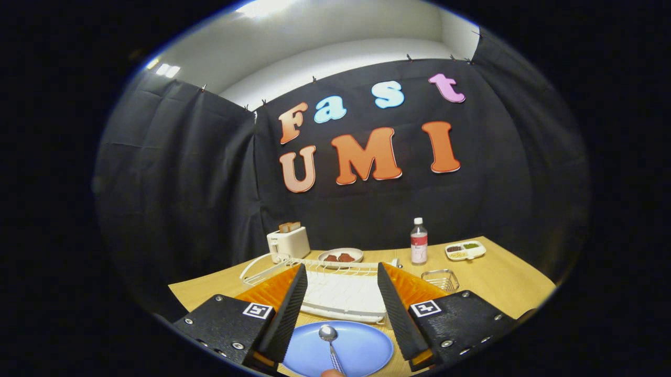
What is the true 3D distance from pixel (255, 202) to the toaster at (289, 242)? Answer in a sentence.
As the crow flies, pixel (255, 202) to the toaster at (289, 242) is 23.3 in.
Where in the image can you see a bottle?
(418, 241)
Find a white dish rack and give the pixel.
(341, 293)
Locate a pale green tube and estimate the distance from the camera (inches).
No pale green tube in view, so I can't say.
Distance from the divided tray at (465, 250) to pixel (384, 199)? Answer in a sentence.
As the crow flies, pixel (384, 199) to the divided tray at (465, 250) is 18.1 in.
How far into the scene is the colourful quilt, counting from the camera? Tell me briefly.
The camera can't see the colourful quilt from here.
how far away is pixel (336, 200) from pixel (452, 90)
Answer in a sentence.
The direct distance between pixel (452, 90) and pixel (336, 200) works out to 39.4 in.
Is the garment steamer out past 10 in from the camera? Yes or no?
I can't tell, because I don't see any garment steamer.
Not the pixel distance, the real one: how far is pixel (281, 264) from pixel (274, 214)? Tell me briefly.
From pixel (281, 264) to pixel (274, 214) it is 24.3 in.
